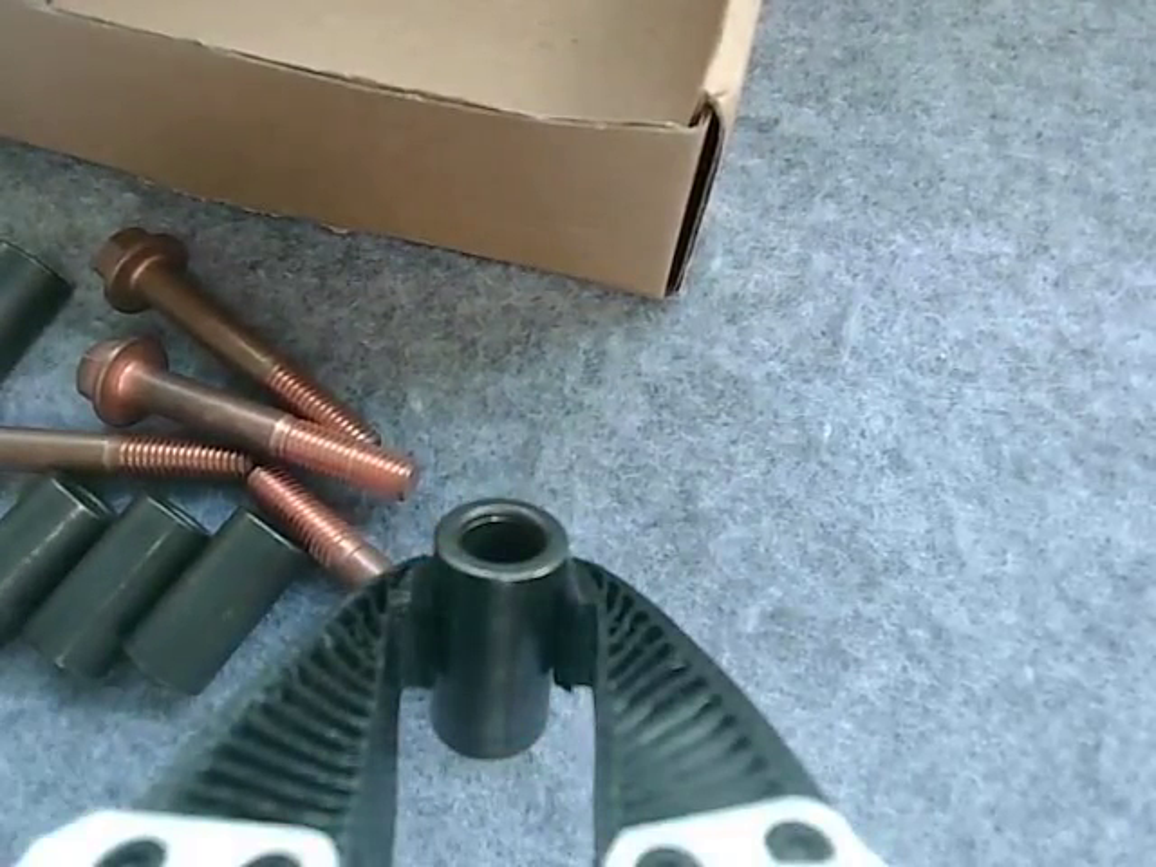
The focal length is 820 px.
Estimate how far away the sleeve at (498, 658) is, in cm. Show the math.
Real span ≈ 3.9 cm
Edges: (492, 758), (509, 500)
Apparent span = √((509 − 492)² + (758 − 500)²) = 259 px
Depth = focal length × real span / apparent span = 820 × 3.9 / 259 = 12.3 cm
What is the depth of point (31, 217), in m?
0.20
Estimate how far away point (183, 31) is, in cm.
21.1
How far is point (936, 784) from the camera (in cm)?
15.8
